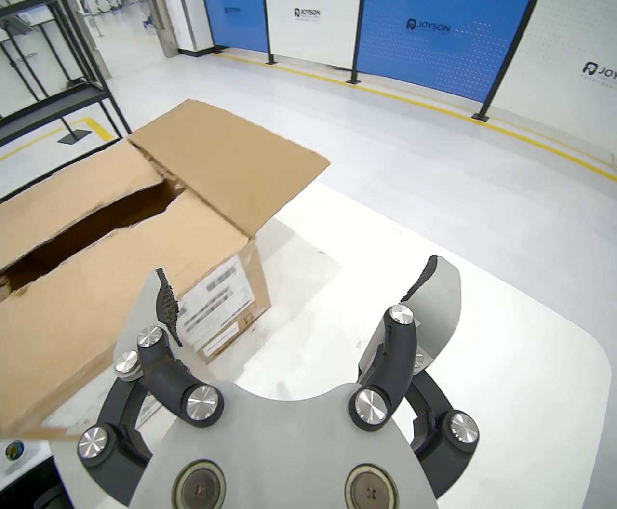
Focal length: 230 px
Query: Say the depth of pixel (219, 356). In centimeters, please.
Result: 30.7 centimeters
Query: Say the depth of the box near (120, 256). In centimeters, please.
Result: 22.2 centimeters
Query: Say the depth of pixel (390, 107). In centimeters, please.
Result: 210.5 centimeters
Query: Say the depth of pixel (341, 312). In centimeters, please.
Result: 33.1 centimeters
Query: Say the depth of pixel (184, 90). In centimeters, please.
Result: 262.7 centimeters
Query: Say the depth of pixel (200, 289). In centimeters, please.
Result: 20.7 centimeters
